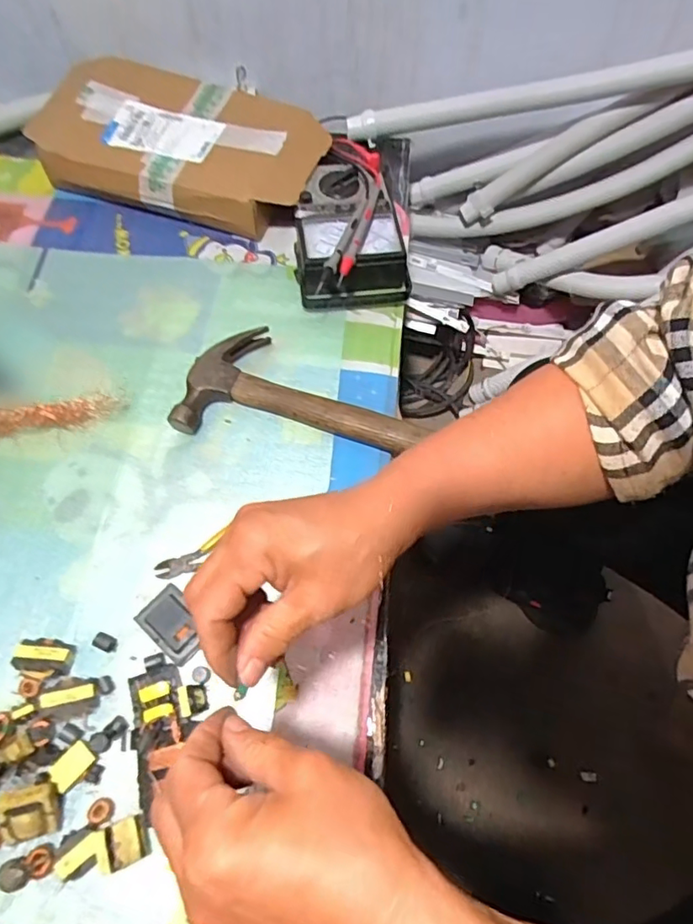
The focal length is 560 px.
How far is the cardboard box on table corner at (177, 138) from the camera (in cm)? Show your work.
Edges: (40, 109), (307, 181)
Real size ≈ 33.2 cm
Size in the image = √((307 − 40)² + (181 − 109)²) = 277 px
Distance = focal length × real size / size in the image = 560 × 33.2 / 277 = 67.1 cm
